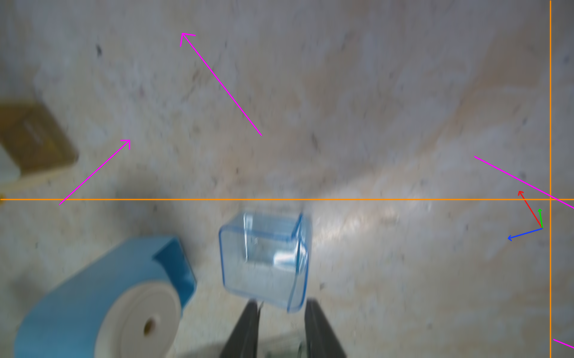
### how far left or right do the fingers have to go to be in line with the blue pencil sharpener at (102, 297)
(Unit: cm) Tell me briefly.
It comes to 10.3 centimeters to the left.

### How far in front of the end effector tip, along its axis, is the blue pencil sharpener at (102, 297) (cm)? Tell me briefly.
1.1 centimeters forward.

